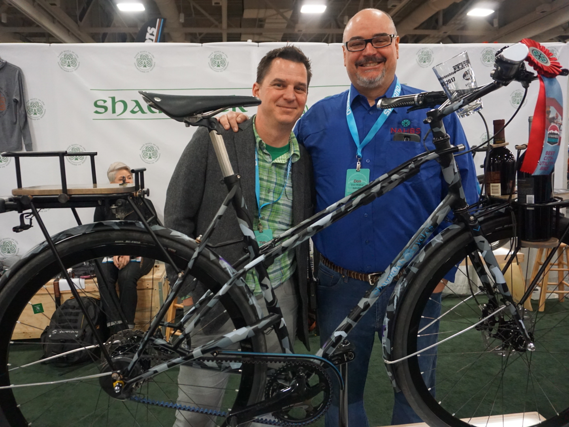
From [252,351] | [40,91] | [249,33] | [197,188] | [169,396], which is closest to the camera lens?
[252,351]

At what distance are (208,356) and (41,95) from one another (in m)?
3.15

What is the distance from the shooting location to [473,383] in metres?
2.33

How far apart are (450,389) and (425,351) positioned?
1092 mm

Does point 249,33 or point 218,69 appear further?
point 249,33

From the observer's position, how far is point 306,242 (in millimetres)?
1322

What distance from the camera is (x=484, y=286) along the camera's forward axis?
116 centimetres

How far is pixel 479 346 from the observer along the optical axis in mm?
2747

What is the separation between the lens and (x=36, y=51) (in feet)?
10.1

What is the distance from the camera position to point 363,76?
4.39ft

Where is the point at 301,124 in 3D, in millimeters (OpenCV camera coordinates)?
(70, -366, 1513)

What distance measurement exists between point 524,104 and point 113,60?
369cm

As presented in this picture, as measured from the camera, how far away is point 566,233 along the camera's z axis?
1.08 metres

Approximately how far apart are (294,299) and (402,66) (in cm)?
269

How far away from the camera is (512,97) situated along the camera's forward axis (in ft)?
11.4

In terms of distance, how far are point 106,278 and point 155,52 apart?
103 inches

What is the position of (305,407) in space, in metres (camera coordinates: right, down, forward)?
(0.06, 0.61, 1.16)

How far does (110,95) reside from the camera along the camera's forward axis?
3.15 meters

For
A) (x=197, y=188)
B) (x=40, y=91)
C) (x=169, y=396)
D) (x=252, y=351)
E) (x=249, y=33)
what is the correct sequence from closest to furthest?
(x=252, y=351)
(x=197, y=188)
(x=169, y=396)
(x=40, y=91)
(x=249, y=33)

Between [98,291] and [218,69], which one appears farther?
[218,69]

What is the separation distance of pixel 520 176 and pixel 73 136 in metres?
3.33

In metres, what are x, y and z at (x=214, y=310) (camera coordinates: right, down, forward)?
(-0.23, 0.32, 1.21)

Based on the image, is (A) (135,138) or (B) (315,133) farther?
(A) (135,138)
